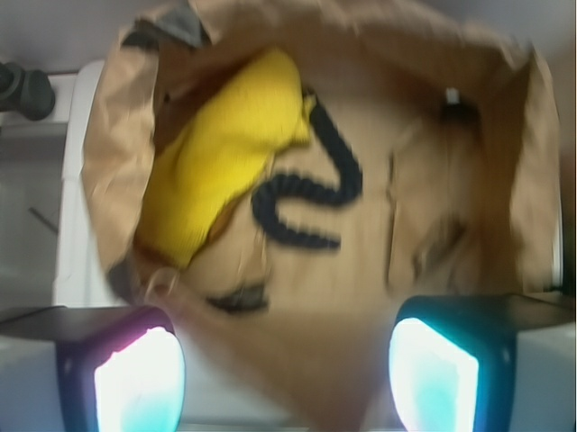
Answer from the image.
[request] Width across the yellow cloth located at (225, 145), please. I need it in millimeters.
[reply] 69 mm
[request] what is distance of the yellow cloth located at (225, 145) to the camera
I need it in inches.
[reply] 9.0 in
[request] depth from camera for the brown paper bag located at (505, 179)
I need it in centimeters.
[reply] 15.8 cm
